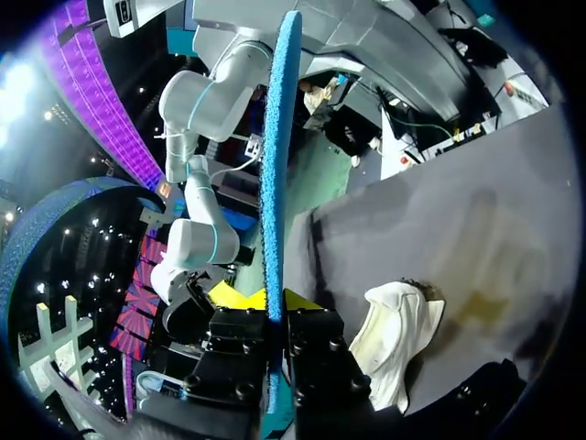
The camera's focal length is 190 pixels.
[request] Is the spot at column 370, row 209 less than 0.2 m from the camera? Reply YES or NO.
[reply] NO
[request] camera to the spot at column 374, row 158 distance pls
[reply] 1.8 m
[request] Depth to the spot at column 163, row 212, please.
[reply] 5.6 m
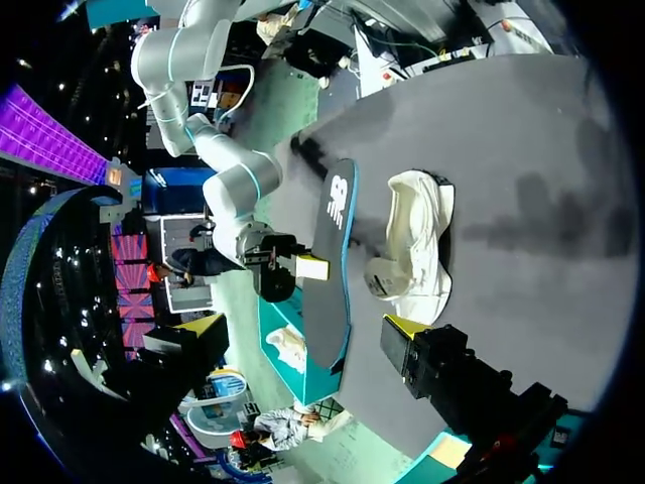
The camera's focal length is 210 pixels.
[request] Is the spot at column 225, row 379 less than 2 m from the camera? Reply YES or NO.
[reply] NO
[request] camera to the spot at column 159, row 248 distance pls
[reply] 5.2 m
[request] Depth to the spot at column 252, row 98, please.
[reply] 3.8 m
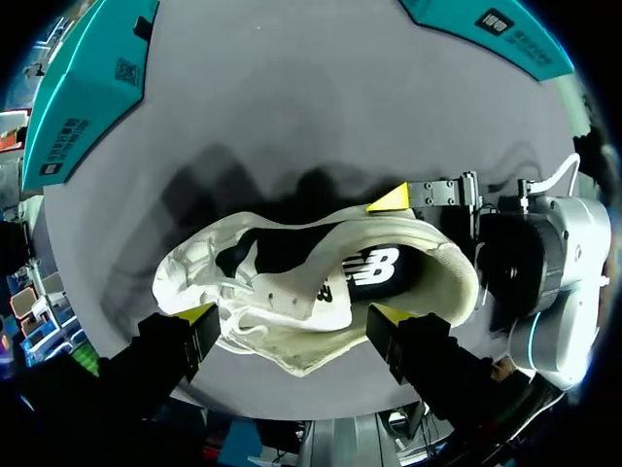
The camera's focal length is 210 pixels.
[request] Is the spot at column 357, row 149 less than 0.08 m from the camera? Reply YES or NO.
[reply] NO
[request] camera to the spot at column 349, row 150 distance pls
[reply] 0.2 m
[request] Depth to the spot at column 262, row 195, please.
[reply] 0.2 m
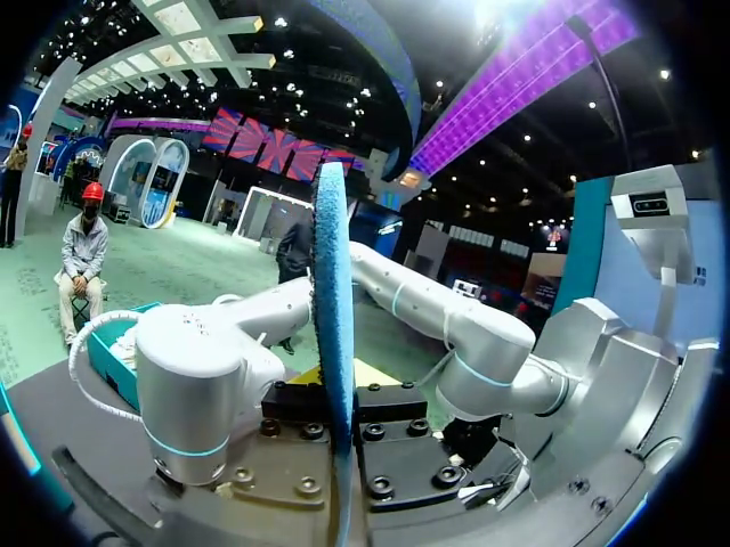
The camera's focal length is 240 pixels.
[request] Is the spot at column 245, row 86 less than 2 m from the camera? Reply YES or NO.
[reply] NO
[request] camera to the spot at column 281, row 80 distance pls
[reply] 4.3 m
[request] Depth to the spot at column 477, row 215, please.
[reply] 5.9 m
